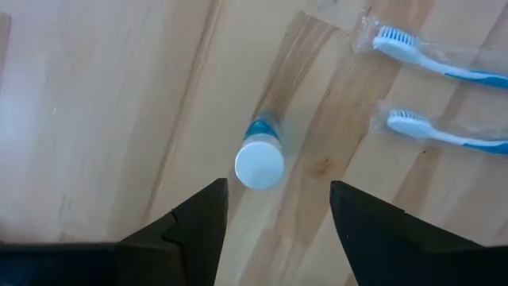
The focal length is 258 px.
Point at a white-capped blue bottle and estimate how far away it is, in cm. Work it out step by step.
Pixel: (259, 162)
Opposite edges: (236, 153), (283, 153)
Size in the image = 283 − 236 = 47 px
Physical size ≈ 2.0 cm
Depth = focal length × physical size / size in the image = 258 × 2.0 / 47 = 11.0 cm
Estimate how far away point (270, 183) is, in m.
0.117
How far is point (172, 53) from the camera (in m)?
0.191
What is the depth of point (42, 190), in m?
0.224
